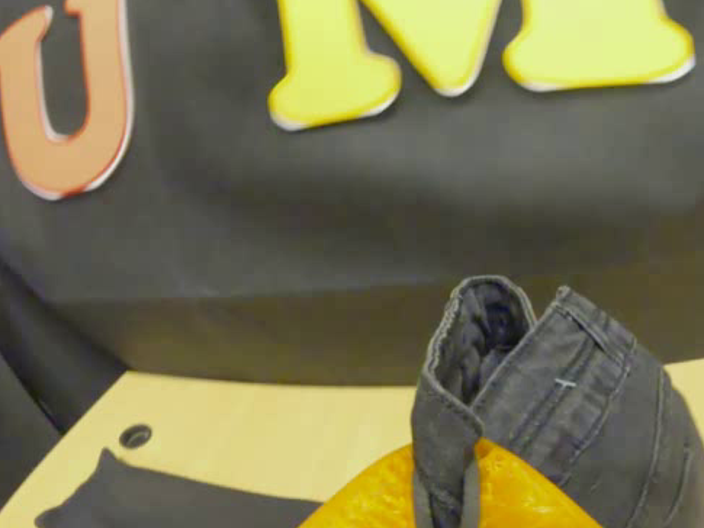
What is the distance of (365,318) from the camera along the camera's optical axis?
1.580 ft

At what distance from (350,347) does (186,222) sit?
9.30 inches

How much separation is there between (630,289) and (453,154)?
23.1cm

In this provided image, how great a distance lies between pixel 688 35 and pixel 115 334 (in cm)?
78.4

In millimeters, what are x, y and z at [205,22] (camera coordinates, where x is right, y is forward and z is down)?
(-151, 371, -252)

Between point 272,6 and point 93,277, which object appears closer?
point 272,6

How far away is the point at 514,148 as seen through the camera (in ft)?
1.154

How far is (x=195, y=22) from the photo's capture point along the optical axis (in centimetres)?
37.3

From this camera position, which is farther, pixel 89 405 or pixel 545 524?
pixel 89 405

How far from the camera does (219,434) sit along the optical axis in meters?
0.519

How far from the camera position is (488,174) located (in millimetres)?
368

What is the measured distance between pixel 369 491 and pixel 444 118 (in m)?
0.328

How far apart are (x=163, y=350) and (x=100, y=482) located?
234 mm

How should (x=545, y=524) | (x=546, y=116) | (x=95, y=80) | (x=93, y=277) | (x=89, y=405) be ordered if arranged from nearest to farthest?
(x=545, y=524), (x=546, y=116), (x=95, y=80), (x=93, y=277), (x=89, y=405)

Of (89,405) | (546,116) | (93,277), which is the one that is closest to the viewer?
(546,116)

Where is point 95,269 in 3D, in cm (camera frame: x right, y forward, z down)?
(-33.7, 54.0, 1.0)

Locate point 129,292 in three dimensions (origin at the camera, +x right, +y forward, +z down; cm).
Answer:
(-28.4, 54.3, 4.1)

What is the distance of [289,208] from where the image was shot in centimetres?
43.5

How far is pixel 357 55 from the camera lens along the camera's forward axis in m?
0.352

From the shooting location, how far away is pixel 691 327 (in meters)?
0.404

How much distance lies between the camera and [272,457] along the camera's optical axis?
47.0 cm

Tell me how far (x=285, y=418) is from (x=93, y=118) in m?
0.449

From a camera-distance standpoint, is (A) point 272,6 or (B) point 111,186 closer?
(A) point 272,6
